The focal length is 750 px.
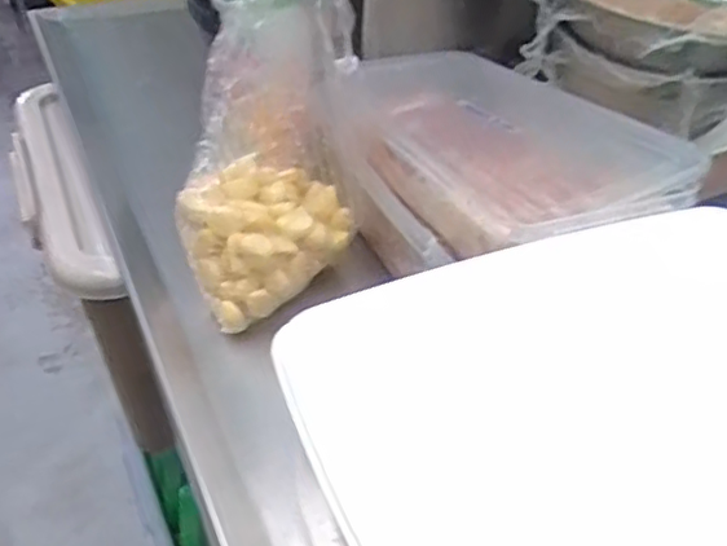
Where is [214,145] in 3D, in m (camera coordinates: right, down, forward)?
(-0.104, -0.088, 0.518)

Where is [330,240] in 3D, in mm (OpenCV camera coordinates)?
(-25, -25, 560)

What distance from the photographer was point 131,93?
957 millimetres

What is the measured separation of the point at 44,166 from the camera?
39.95 inches

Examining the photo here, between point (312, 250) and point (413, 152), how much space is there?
4.03 inches

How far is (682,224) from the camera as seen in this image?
0.448 meters

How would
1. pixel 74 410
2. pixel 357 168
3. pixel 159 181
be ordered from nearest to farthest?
pixel 357 168 → pixel 159 181 → pixel 74 410

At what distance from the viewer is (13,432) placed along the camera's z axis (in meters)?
1.539

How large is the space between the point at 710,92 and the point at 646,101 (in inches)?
1.77

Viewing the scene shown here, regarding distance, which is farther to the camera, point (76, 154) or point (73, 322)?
point (73, 322)

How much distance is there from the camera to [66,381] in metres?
1.612

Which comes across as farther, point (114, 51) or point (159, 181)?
point (159, 181)

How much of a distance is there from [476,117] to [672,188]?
0.167m

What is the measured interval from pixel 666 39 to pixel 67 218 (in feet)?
2.992

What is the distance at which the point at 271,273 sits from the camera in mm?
529

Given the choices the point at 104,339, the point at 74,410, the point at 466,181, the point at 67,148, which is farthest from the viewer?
the point at 74,410

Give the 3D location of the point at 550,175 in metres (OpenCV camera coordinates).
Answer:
(0.130, -0.068, 0.524)

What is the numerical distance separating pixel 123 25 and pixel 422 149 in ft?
1.747

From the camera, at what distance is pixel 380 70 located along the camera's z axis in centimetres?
65.6

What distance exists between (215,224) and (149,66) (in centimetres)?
50.3

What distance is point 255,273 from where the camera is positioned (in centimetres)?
52.7

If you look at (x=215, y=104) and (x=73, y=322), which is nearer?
(x=215, y=104)

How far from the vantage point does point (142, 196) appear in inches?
44.98
